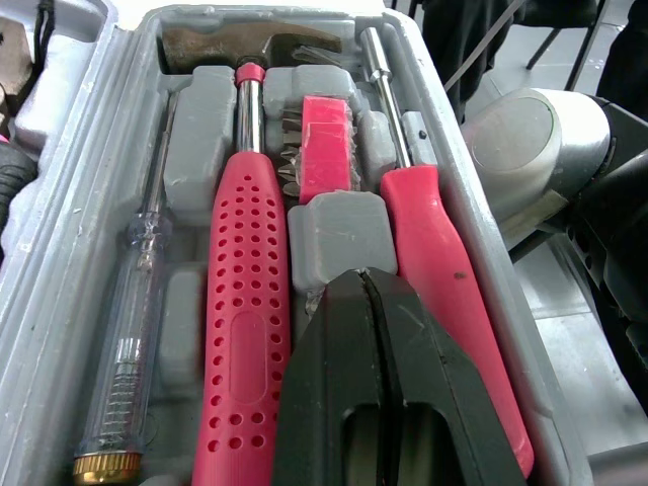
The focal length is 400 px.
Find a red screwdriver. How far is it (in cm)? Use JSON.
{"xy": [435, 263], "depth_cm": 10.7}
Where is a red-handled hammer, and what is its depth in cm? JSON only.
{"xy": [248, 263], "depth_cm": 10.4}
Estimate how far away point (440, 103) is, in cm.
14.9
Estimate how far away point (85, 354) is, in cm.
9.4
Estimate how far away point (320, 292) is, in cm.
10.4
